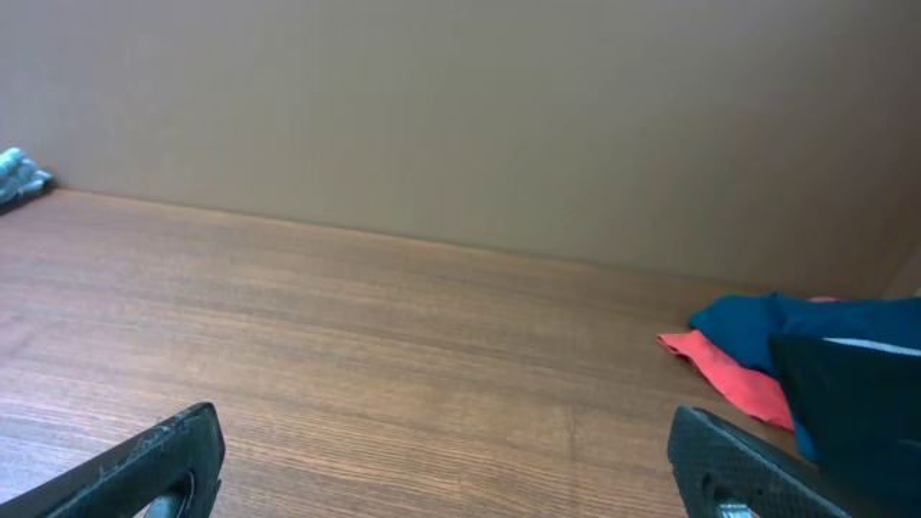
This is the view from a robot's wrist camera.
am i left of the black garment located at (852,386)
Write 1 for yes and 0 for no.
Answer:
1
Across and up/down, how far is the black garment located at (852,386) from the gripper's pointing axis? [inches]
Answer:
The gripper should go 12.1 inches right and 6.6 inches down.
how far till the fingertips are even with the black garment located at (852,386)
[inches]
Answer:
8.5 inches.
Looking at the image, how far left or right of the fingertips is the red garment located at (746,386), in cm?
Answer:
Estimate: 25.8 centimeters right.
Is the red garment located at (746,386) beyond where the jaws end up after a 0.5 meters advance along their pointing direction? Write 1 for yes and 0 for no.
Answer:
0
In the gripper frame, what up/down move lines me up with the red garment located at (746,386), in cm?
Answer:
The TCP, moving up or down in gripper coordinates to center on the red garment located at (746,386), needs to go 20.5 centimeters down.
